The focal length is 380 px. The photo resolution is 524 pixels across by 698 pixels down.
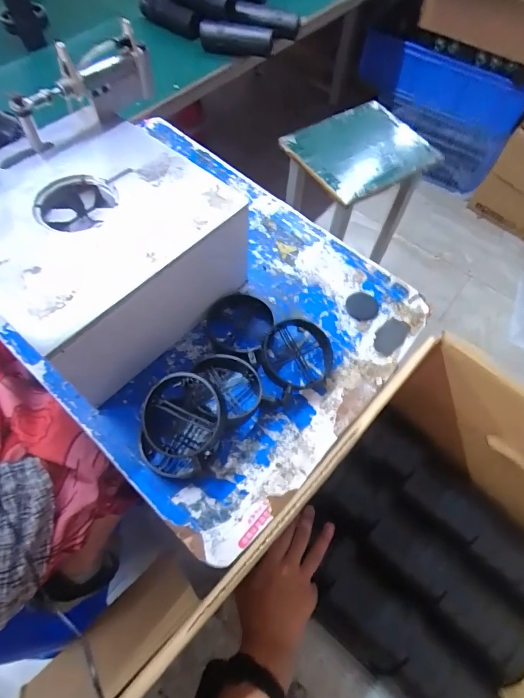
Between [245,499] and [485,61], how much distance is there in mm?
1832

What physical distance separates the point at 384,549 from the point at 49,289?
565 millimetres

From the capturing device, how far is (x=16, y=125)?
687mm

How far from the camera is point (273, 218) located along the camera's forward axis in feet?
2.283

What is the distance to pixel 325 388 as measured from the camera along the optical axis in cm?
54.1

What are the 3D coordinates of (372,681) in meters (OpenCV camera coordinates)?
(0.156, 0.469, 0.539)

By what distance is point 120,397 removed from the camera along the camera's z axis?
51.8 centimetres

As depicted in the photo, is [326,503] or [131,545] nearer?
[326,503]

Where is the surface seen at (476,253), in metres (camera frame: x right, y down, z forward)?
(0.942, -0.419, 1.677)

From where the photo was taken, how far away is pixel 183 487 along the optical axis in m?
0.468

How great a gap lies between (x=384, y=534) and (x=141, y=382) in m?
0.423

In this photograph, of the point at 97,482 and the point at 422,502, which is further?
the point at 422,502

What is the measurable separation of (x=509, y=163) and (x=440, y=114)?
14.20 inches

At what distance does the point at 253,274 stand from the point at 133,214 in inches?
8.81

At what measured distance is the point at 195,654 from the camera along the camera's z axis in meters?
0.554

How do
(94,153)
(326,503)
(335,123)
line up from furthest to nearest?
(335,123) → (326,503) → (94,153)

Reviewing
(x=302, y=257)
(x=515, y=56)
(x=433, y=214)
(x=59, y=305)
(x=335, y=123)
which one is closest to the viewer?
(x=59, y=305)

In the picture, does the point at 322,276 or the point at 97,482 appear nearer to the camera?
the point at 97,482

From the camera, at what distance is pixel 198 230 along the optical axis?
457 mm

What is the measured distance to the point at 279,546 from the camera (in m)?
0.517

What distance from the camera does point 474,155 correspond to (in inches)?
66.43

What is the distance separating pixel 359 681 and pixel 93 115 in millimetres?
895

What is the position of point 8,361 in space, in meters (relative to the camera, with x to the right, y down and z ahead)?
(-0.424, 0.021, 0.639)
